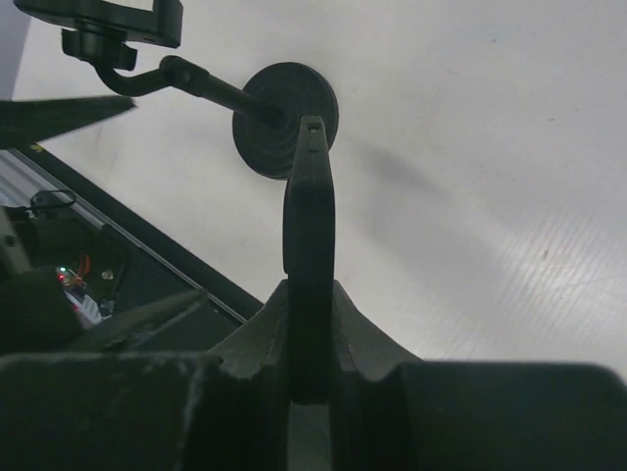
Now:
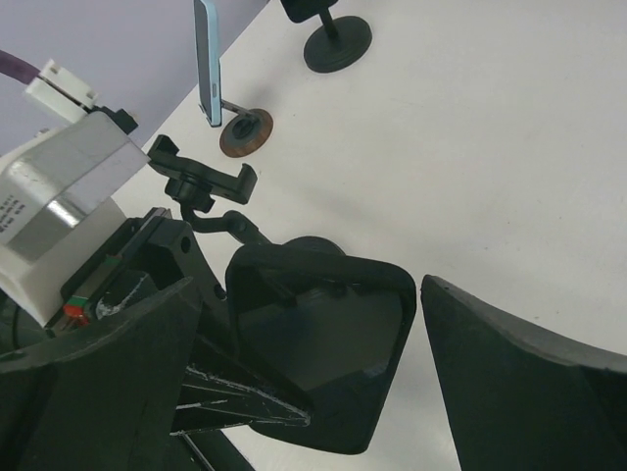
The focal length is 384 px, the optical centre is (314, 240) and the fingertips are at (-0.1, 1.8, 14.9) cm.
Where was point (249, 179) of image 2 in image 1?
[169, 10]
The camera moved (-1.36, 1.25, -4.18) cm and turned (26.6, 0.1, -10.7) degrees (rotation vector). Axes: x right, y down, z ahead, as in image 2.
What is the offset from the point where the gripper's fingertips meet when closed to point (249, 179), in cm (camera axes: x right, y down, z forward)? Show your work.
Match in image 1: (169, 10)
Lens distortion: small
Corrected for the turn = (169, 10) rotated by (-26.6, -0.1, 10.7) degrees = (213, 192)
Shift in x = 213 - 249 = -36 px
Pixels from centre = 213 - 314 = -101 px
Depth = (focal length * move right - pixels from centre * move ahead) / shift = (384 * (-1.36) - (-101) * (-4.18)) / (-36) = (-522.24 - 422.18) / (-36) = -944.42 / (-36) = 26.2 cm
Right of the camera = (x - centre x) * depth / focal length = (249 - 314) * 26.2 / 384 = -4.4 cm
Down from the camera = (y - centre y) * depth / focal length = (179 - 240) * 26.2 / 384 = -4.2 cm
From the fingertips = (right, down, depth) - fingertips = (-4.4, -4.2, 26.2) - (-0.1, 1.8, 14.9) = (-4.3, -6.0, 11.3) cm
Between the fingers? no
